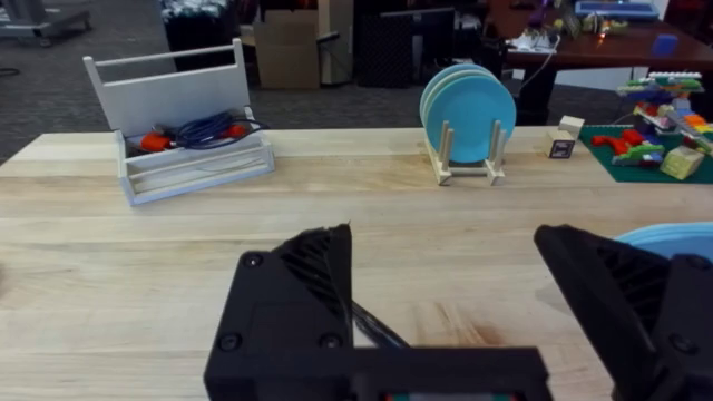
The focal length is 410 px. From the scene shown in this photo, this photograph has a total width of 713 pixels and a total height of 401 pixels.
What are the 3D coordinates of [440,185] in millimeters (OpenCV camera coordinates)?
(113, -25, 524)

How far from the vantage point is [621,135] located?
62.9 cm

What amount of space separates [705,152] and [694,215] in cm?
17.9

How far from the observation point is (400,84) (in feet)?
10.596

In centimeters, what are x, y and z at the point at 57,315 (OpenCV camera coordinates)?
(-26.5, 10.0, 36.3)

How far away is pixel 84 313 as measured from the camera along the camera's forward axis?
0.365 meters

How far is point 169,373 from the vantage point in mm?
317

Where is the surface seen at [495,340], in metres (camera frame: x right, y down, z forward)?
(0.119, 0.114, 0.340)

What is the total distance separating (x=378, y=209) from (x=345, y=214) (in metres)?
0.039

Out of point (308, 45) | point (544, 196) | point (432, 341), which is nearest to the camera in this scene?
point (432, 341)

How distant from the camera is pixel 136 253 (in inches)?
16.87

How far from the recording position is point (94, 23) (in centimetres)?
511.9

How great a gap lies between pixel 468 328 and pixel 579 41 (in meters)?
1.460

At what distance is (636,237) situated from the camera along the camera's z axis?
312 mm

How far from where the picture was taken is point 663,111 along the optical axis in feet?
1.805

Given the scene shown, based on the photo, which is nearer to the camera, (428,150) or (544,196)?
(544,196)

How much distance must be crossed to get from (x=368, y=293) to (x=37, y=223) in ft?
1.299

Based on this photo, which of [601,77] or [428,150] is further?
[601,77]

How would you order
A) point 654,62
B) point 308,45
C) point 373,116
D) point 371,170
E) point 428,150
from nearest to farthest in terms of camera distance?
point 371,170, point 428,150, point 654,62, point 373,116, point 308,45

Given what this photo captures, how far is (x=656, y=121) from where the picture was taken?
561 mm

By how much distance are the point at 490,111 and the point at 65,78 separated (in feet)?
13.705

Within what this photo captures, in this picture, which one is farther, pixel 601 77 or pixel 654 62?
pixel 601 77

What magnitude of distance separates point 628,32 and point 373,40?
6.025 ft
